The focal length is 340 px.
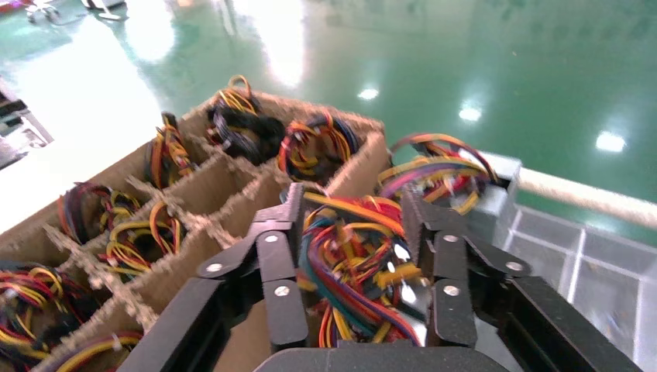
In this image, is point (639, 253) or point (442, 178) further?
point (639, 253)

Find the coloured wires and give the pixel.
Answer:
(349, 260)

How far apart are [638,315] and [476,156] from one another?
0.27m

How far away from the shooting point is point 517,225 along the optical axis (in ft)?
1.49

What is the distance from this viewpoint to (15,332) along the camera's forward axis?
0.827ft

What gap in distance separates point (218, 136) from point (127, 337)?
0.857ft

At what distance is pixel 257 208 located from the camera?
14.71 inches

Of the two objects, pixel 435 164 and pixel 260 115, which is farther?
pixel 260 115

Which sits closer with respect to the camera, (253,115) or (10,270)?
(10,270)

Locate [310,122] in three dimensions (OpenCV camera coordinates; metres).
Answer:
(-0.022, -0.073, 0.367)

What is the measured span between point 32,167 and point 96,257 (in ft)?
2.26

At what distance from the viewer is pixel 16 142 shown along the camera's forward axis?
1.44 m

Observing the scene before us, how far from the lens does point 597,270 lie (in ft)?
1.36

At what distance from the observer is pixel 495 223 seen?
0.32 metres

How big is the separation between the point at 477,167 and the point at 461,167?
0.064ft

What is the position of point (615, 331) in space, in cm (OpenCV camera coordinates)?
(31.2, 15.5, 36.7)

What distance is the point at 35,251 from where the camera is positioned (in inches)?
13.69

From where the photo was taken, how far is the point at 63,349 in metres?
0.26
